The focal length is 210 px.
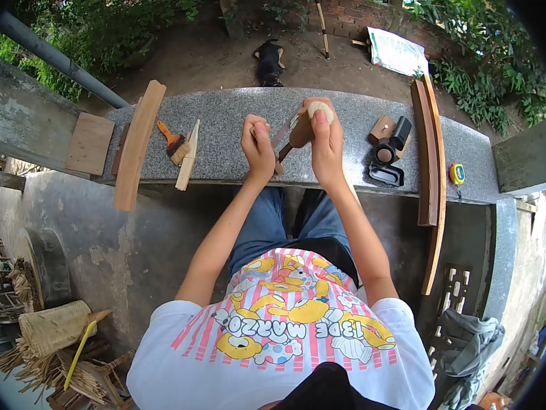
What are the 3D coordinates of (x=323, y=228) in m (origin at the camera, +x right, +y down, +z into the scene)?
(0.148, 0.066, 0.594)

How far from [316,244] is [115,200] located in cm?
58.2

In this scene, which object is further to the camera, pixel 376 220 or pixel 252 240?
pixel 376 220

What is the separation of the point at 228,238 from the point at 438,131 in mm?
702

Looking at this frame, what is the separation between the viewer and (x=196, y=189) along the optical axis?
4.399ft

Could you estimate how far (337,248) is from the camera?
1.498 feet

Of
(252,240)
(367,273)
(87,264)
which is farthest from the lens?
(87,264)

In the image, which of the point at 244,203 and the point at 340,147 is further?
the point at 244,203

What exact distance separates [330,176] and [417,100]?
21.34 inches

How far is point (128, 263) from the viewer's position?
1113mm

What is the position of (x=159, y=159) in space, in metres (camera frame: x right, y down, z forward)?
(-0.342, -0.140, 0.556)

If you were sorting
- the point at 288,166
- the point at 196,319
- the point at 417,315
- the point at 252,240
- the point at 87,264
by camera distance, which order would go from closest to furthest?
the point at 196,319 → the point at 288,166 → the point at 252,240 → the point at 417,315 → the point at 87,264

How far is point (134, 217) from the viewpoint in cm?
114.9

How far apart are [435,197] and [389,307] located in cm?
35.7

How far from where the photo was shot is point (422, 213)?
1.535ft

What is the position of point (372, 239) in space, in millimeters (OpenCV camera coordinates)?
(172, 59, 328)

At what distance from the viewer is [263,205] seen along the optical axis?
0.644 m

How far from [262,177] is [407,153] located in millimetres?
455

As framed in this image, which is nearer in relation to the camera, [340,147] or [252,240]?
[340,147]

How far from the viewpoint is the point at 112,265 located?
1109mm

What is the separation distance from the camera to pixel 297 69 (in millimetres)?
1640

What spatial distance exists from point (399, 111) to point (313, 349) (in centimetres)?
67.8

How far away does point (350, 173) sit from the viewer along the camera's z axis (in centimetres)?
52.1
